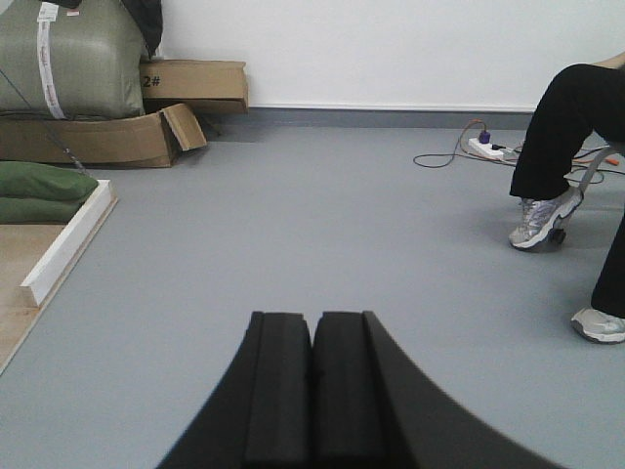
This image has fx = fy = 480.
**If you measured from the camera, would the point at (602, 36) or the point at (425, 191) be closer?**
The point at (425, 191).

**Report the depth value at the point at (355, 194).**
210 centimetres.

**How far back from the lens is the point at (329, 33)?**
249 centimetres.

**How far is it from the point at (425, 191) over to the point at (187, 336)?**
124 centimetres.

